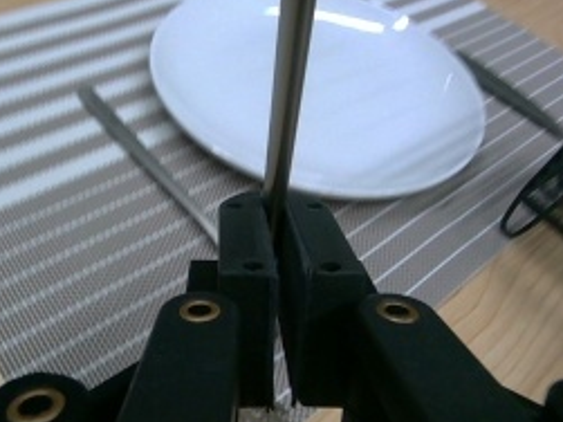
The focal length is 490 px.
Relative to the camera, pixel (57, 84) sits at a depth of eleven inches.
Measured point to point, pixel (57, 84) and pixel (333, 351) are ten inches apart.
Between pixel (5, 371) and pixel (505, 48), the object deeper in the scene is pixel (505, 48).
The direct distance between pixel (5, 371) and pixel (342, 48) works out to eleven inches.
